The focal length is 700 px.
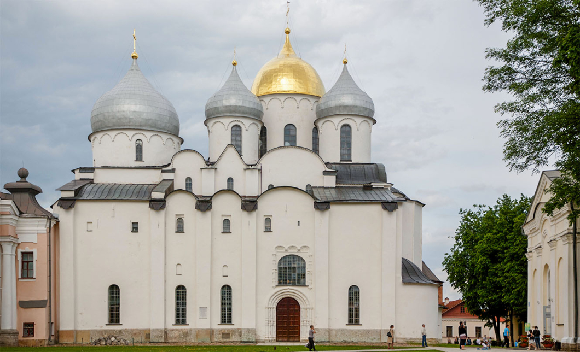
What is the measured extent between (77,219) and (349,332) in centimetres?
1572

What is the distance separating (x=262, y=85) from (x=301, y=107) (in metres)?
3.11

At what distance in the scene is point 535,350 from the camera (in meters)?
29.6

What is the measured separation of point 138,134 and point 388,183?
1500 centimetres

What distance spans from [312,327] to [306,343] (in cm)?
670

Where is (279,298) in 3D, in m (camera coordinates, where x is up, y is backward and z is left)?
(-6.55, -37.41, 0.54)

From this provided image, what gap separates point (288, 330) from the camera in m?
37.3

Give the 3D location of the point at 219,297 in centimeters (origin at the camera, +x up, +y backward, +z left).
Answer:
(-644, -3716, 377)

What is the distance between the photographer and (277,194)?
124 feet

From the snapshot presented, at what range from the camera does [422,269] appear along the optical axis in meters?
41.7

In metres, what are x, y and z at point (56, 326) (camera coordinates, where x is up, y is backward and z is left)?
(-7.83, -36.31, 12.15)

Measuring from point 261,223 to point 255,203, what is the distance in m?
1.19

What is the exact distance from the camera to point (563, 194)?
21453 millimetres

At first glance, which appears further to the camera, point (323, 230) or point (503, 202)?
point (503, 202)

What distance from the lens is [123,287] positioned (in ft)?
122

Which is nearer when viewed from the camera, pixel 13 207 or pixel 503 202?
pixel 13 207

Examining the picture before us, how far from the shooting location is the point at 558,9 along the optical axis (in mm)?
21141

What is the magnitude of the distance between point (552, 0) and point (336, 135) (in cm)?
2259

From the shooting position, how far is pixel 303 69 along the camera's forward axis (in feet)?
151

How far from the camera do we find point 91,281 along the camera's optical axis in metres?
37.1
